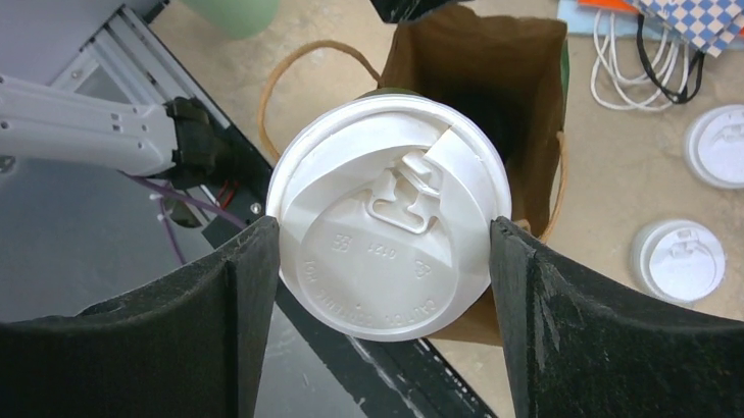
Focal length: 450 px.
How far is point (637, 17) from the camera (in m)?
0.51
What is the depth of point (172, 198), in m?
0.60
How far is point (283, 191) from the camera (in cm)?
14.6
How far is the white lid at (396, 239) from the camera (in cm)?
15.9
